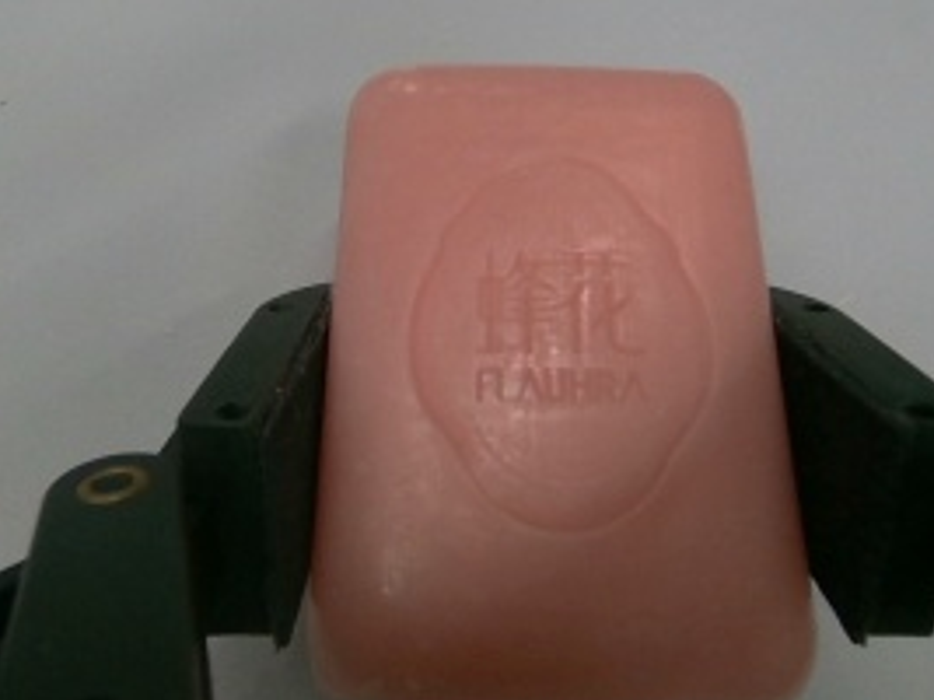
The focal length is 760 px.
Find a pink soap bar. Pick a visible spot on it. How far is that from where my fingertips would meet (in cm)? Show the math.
Where the fingertips would meet: at (523, 348), depth ≈ 11.4 cm
Pink soap bar: at (557, 544), depth ≈ 7.2 cm
Ahead = object depth − fingertip depth = 7.2 − 11.4 = -4.2 cm
Right of the fingertips ≈ 0.0 cm
Down from the fingertips ≈ 1.6 cm
Distance = √(ahead² + right² + down²) = √((-4.2)² + 0.0² + 1.6²) = 4.5 cm
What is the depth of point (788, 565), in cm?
7.5
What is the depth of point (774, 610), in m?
0.073
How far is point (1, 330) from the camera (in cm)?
11.1
